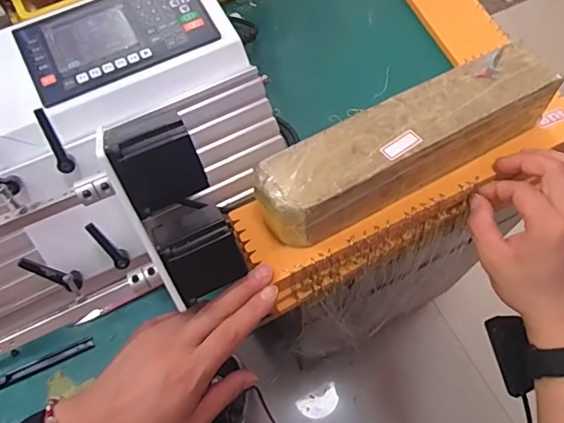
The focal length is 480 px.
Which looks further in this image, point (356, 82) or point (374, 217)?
point (356, 82)

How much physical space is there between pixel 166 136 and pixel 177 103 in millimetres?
124

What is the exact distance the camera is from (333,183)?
36.8 centimetres

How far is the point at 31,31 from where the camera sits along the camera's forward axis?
0.457m

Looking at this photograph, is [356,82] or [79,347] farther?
[356,82]

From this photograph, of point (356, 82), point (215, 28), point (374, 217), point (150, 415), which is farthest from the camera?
point (356, 82)

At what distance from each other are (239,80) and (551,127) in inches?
11.94

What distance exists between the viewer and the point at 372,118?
0.397m

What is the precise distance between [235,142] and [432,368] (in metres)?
0.872

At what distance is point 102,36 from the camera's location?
0.459 m

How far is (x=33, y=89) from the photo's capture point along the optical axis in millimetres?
439

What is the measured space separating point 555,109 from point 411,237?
193 mm

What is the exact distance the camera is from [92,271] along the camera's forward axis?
1.519 feet

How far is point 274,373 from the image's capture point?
1.147 meters

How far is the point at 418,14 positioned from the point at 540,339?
45.6 cm

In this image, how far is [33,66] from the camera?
17.37 inches

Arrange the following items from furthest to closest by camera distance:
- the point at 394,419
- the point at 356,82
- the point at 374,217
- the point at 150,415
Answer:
the point at 394,419 → the point at 356,82 → the point at 374,217 → the point at 150,415

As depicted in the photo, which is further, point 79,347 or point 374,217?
point 79,347

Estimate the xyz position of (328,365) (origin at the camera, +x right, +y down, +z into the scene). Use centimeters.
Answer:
(11.4, 37.3, 115.4)

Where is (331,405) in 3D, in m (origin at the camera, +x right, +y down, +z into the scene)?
(0.119, 0.461, 1.134)

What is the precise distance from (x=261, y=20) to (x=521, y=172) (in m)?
0.408

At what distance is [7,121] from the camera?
0.430 m

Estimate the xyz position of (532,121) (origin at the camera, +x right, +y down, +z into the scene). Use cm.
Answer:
(23.3, -8.4, 43.6)
